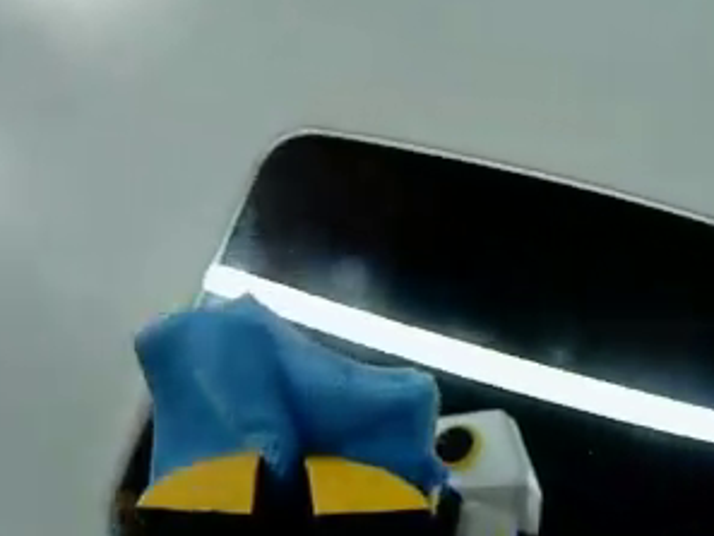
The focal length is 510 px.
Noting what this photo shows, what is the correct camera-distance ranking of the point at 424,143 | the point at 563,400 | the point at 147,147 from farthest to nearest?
the point at 147,147
the point at 424,143
the point at 563,400

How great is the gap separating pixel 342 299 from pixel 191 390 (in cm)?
5.3

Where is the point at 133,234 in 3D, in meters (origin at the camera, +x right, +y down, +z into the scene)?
(-0.085, -0.012, 0.181)

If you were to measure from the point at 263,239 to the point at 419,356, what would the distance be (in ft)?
0.208

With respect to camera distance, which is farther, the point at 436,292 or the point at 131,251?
the point at 131,251

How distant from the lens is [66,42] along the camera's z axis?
242 millimetres

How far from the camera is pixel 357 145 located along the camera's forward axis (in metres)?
0.168

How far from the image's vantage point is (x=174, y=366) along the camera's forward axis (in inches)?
4.81

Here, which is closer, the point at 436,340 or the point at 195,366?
the point at 195,366

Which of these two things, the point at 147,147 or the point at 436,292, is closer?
the point at 436,292

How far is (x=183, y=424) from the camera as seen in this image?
12.0 centimetres

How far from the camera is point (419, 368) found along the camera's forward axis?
14.0cm

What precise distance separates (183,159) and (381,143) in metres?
0.079

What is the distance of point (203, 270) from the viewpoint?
16.9 cm

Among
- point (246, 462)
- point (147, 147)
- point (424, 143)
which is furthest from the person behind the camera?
point (147, 147)

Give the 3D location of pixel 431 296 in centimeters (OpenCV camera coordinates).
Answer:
(2.2, 0.8, 14.6)

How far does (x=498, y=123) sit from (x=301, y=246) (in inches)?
3.14

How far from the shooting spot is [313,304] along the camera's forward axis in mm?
153

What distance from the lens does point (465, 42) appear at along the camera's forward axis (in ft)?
0.595

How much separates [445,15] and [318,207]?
0.100 metres

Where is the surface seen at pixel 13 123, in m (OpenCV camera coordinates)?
(-0.189, -0.079, 0.226)

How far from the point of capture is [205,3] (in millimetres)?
222

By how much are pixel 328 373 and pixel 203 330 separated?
0.033 m
